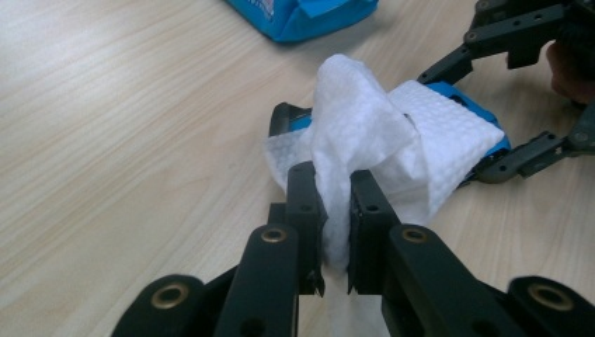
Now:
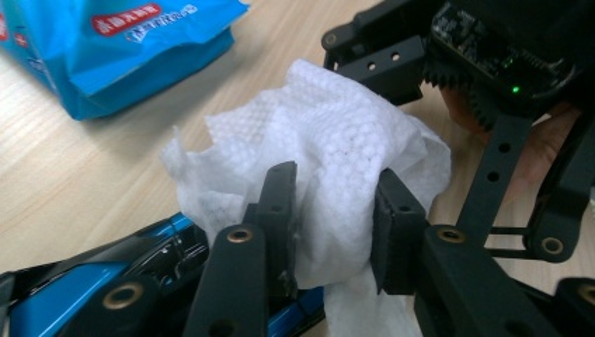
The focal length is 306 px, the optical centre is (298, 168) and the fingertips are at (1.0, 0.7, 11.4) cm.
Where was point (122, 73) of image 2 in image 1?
[330, 7]
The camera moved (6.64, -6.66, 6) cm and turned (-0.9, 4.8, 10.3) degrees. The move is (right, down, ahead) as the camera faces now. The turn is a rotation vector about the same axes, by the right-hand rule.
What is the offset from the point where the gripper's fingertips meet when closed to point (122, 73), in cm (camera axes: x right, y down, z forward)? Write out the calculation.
Match in image 1: (330, 7)
Lens distortion: small
Corrected for the turn = (330, 7) rotated by (0.9, -4.8, -10.3) degrees = (275, 0)
Disparity in x = 275 - 122 = 153 px
Pixels from centre = 275 - 298 = -23 px
Depth = (focal length · move right - pixels from centre · move ahead) / disparity = (306 · 6.64 - (-23) · 6) / 153 = (2031.84 - (-138)) / 153 = 2169.84 / 153 = 14.2 cm
Right of the camera = (x - centre x) · depth / focal length = (122 - 298) · 14.2 / 306 = -8.2 cm
Down from the camera = (y - centre y) · depth / focal length = (73 - 168) · 14.2 / 306 = -4.4 cm
From the fingertips = (right, down, depth) - fingertips = (-8.2, -4.4, 14.2) - (1.0, 0.7, 11.4) = (-9.2, -5.1, 2.8) cm
Between the fingers? no
